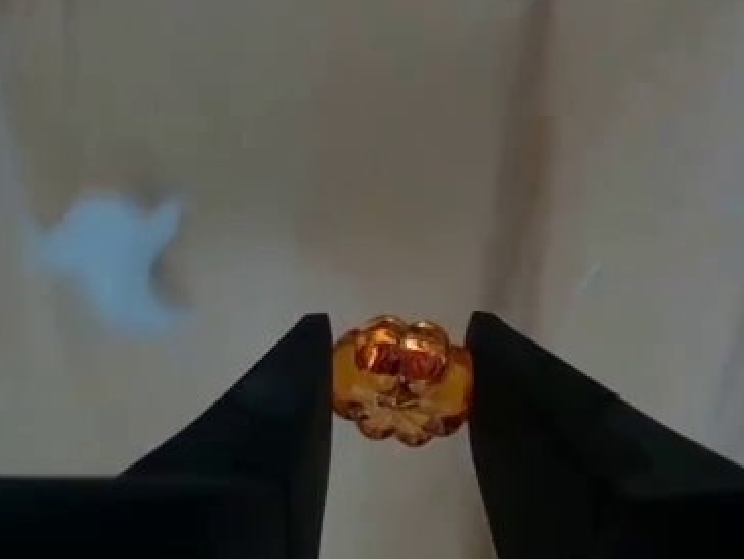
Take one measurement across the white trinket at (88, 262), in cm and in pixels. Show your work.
Physical size ≈ 2.2 cm
Endpoints: (39, 262), (158, 264)
Size in the image = sqrt((158 - 39)^2 + (264 - 262)^2) = 119 px
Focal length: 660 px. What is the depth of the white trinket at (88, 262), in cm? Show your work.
Depth = focal length * physical size / size in the image = 660 * 2.2 / 119 = 12.2 cm
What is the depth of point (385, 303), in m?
0.13
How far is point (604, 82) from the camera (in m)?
0.11
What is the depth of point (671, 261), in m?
0.13
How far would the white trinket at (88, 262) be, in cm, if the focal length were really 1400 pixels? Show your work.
Depth = focal length * physical size / size in the image = 1400 * 2.2 / 119 = 25.9 cm
